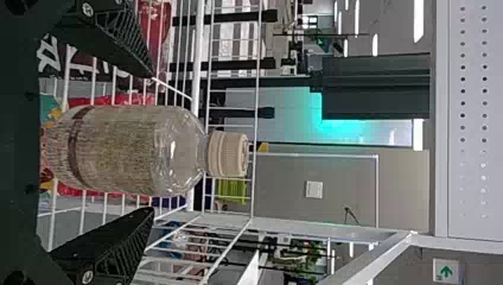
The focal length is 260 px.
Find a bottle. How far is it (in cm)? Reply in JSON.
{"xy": [133, 150], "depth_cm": 15.2}
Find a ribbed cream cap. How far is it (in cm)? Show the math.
Location: (228, 150)
Edges: (227, 133), (227, 177)
Apparent size = 177 − 133 = 44 px
Real size ≈ 2.8 cm
Depth = focal length × real size / apparent size = 260 × 2.8 / 44 = 16.5 cm
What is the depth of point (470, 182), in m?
0.328
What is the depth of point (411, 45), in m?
3.828
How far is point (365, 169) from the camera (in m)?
1.897
